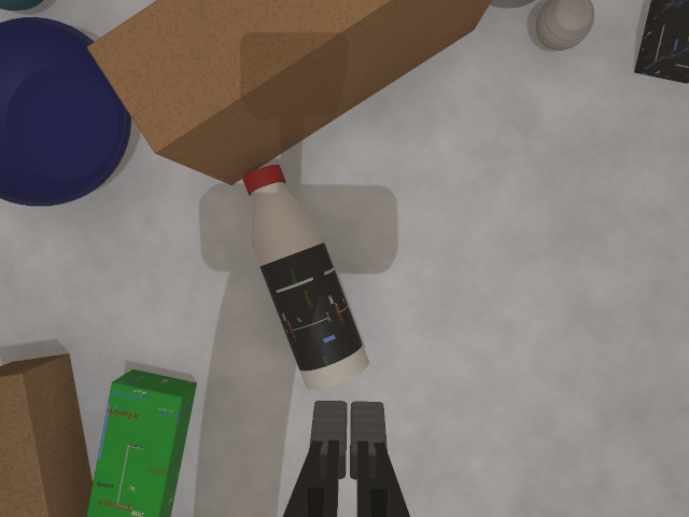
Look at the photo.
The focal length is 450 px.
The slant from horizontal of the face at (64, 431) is 90°.
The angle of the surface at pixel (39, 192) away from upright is 42°.
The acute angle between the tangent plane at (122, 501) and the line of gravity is 90°.
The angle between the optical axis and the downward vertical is 3°.
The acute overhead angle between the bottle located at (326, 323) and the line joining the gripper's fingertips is 69°.
